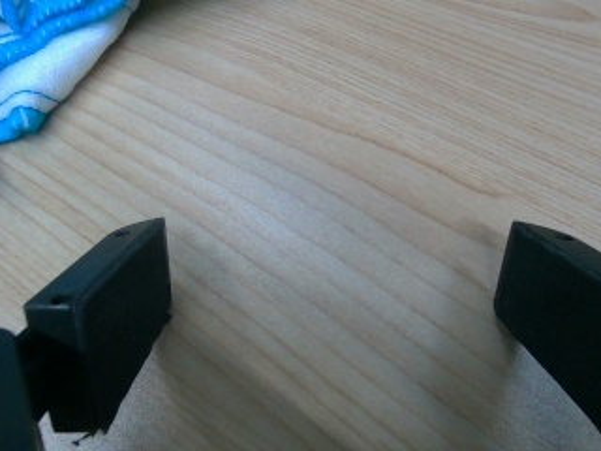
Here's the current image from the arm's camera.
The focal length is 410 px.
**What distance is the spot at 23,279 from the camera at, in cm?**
10.4cm

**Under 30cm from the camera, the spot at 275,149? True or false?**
true

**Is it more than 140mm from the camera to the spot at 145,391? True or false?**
false

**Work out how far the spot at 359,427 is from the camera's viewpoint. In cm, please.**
8.9cm

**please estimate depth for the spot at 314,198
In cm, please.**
11.6cm

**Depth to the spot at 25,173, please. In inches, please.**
4.7in

